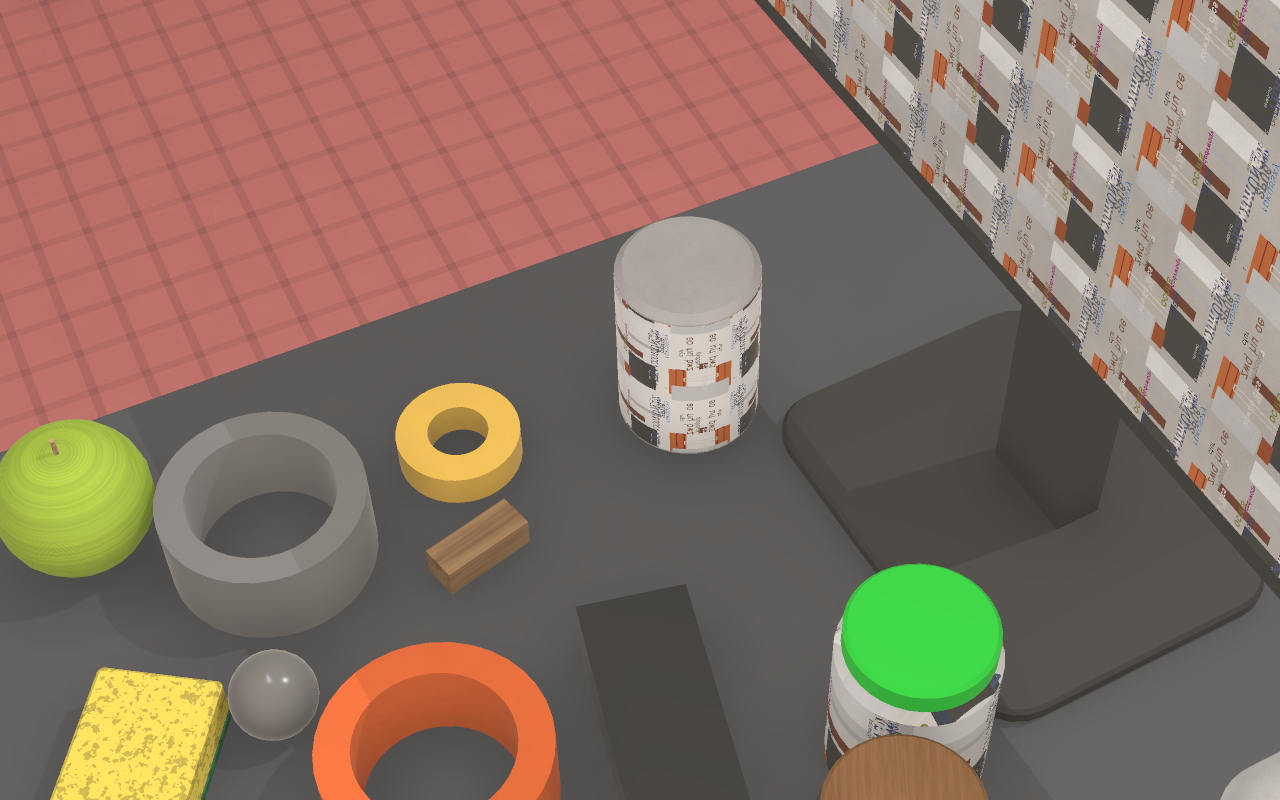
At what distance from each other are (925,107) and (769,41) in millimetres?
1274

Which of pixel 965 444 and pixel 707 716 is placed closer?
pixel 707 716

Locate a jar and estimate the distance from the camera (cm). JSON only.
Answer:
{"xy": [916, 663], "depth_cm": 89.9}

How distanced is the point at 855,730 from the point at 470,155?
130.6 cm

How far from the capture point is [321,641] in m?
1.043

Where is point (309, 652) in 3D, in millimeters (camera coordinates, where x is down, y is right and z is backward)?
(124, -163, -1039)

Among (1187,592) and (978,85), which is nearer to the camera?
(978,85)

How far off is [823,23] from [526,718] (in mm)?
377

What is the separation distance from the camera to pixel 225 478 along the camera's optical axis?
42.44 inches

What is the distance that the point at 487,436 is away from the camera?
3.603 ft

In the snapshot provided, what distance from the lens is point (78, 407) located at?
6.384 feet

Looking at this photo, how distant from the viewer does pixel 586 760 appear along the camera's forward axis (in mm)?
998

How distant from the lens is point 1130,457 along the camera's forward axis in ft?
3.583

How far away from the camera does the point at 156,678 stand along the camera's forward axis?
99.7cm

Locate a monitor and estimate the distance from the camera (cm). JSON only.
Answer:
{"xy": [1121, 307], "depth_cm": 90.3}

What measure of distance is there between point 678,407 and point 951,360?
16.1 cm

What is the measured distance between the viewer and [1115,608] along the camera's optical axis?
103.4 centimetres

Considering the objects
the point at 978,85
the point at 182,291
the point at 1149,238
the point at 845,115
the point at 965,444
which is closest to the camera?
the point at 1149,238

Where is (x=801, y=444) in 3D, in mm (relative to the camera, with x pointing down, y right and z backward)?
(23, 84, -1102)
